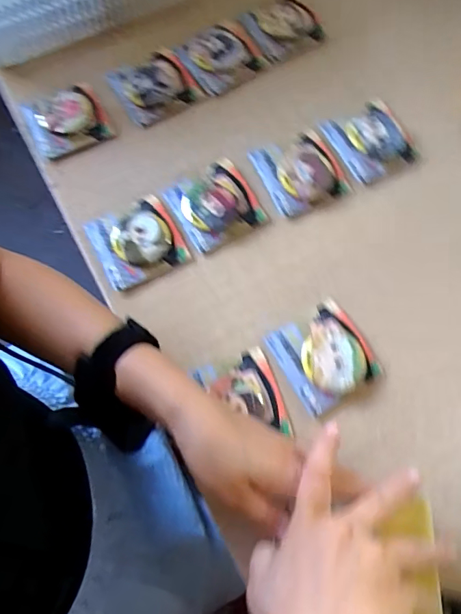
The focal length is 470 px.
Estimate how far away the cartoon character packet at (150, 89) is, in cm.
54.6
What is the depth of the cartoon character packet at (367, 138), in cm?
51.0
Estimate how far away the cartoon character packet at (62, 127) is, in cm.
53.3
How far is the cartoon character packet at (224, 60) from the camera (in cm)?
55.4
